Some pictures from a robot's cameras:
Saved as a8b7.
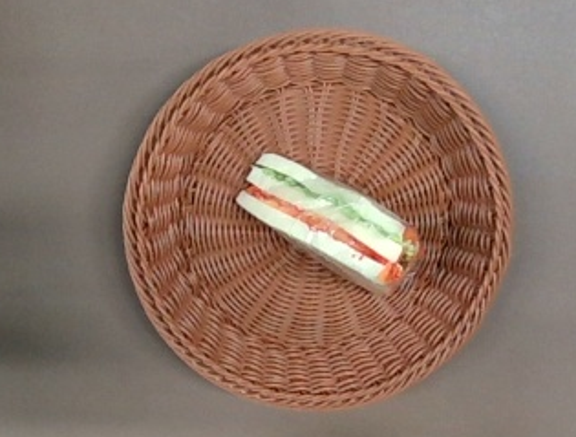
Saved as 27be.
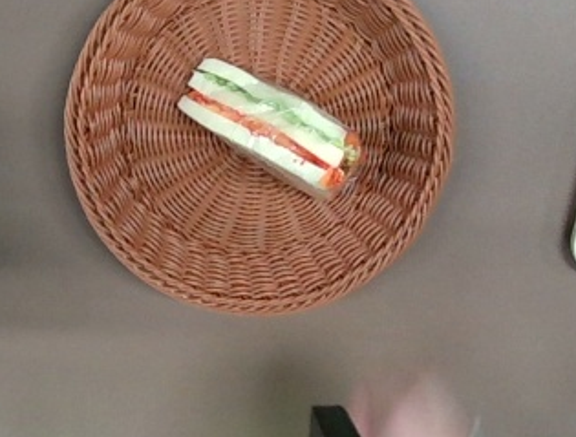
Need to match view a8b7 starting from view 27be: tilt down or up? up
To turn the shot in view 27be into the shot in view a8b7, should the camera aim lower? no
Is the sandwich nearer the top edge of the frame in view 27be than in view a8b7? yes
